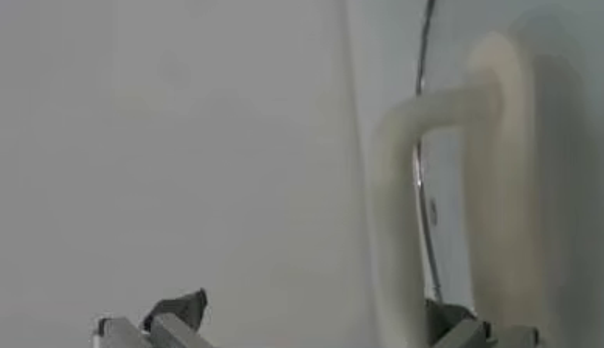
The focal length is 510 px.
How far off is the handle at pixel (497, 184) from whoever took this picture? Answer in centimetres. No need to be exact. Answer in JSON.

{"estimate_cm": 17}

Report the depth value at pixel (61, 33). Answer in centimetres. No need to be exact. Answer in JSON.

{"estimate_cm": 46}

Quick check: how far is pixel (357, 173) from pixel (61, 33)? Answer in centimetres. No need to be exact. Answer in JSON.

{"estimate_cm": 30}

